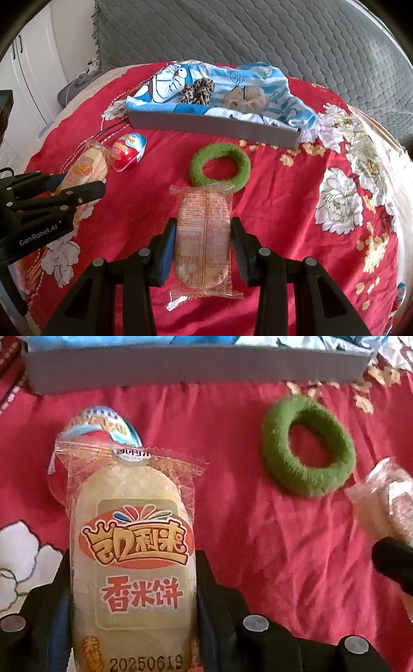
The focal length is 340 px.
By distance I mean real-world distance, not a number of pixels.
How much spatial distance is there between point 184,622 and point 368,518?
0.364 ft

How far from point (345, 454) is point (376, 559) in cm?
9.7

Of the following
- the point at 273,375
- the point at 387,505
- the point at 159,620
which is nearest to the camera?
the point at 159,620

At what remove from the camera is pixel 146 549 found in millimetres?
96

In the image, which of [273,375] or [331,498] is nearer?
[331,498]

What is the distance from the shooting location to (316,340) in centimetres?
25.0

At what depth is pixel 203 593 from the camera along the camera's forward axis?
0.320ft

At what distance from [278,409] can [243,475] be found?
5.3 cm

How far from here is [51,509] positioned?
0.176m

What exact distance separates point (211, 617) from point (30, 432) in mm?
172

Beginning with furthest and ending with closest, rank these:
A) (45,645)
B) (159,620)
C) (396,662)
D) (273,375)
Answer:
(273,375), (396,662), (159,620), (45,645)

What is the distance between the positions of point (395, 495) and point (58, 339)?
8.10 inches

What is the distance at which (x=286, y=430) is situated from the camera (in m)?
0.218

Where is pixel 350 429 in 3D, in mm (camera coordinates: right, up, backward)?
(123, 59, -263)

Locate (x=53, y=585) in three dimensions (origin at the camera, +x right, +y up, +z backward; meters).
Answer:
(-0.044, -0.025, -0.090)

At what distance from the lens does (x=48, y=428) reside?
198 mm

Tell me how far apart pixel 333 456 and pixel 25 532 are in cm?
20.7

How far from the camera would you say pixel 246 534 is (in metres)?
0.198

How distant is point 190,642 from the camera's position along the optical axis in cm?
9.1

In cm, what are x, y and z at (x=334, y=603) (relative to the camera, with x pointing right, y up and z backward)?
(8.0, -6.1, -19.2)

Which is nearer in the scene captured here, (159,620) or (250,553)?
(159,620)

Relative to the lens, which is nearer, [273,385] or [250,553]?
[250,553]

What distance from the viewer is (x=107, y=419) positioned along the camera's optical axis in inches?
6.73
